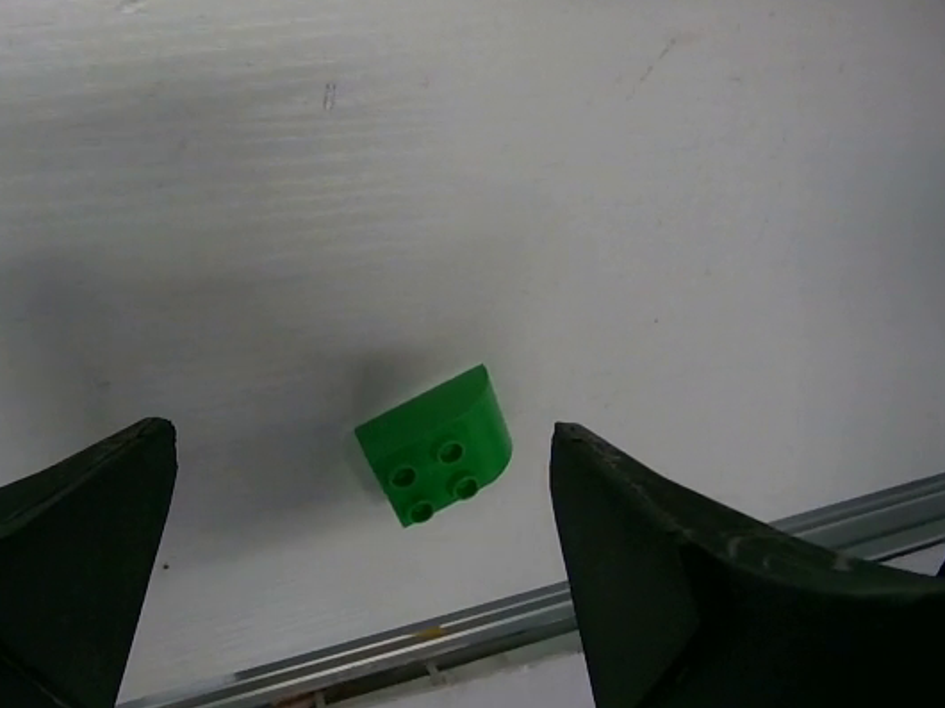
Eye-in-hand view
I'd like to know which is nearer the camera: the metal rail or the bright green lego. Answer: bright green lego
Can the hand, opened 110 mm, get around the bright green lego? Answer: yes
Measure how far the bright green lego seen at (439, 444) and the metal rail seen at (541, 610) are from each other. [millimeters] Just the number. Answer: 132
